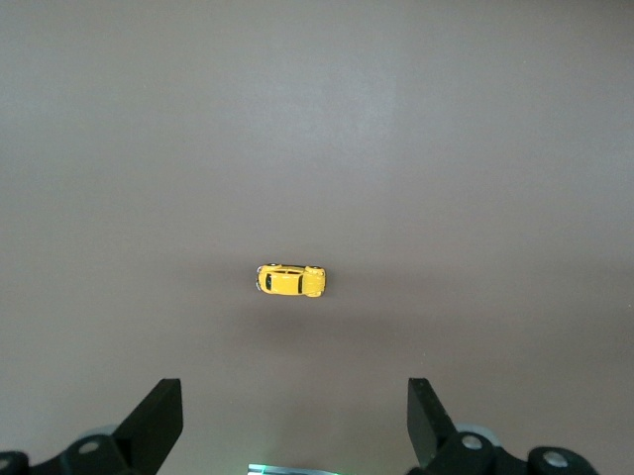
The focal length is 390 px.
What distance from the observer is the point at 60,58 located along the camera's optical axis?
57.6 centimetres

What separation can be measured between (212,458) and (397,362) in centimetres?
37.8

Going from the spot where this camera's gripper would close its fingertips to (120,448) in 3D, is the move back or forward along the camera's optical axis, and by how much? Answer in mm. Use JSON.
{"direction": "back", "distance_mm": 48}

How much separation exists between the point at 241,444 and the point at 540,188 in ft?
2.173

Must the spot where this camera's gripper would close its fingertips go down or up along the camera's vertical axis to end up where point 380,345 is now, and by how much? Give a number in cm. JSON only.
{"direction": "down", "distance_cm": 11.2}

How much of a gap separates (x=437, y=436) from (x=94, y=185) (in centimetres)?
64.8

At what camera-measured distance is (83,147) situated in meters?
0.598

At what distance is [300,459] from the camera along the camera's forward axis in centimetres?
68.3

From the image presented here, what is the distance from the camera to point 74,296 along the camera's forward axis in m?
0.641

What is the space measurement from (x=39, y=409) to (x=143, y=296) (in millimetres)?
297

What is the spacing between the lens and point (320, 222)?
608mm

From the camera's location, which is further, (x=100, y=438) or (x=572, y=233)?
(x=572, y=233)

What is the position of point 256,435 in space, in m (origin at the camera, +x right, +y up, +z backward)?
(-0.114, -0.345, -0.677)

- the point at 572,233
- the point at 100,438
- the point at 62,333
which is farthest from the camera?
the point at 62,333

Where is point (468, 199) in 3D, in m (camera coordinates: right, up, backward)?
(0.230, 0.066, -0.595)

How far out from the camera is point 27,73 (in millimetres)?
581

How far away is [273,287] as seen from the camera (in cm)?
59.5

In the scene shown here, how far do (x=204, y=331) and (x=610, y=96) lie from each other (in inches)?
28.66

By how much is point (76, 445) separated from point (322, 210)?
20.10 inches

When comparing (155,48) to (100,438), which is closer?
(100,438)

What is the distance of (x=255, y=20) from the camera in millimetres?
558

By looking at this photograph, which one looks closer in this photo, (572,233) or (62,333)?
(572,233)

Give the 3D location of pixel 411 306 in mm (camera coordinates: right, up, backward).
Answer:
(150, -105, -628)

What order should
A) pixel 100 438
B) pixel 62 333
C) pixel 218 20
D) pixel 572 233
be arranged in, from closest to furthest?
1. pixel 100 438
2. pixel 218 20
3. pixel 572 233
4. pixel 62 333

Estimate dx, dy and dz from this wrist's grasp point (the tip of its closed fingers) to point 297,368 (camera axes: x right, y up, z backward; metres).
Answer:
(-0.028, -0.154, -0.488)

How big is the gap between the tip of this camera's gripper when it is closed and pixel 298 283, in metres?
0.430

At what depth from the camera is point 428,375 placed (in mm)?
648
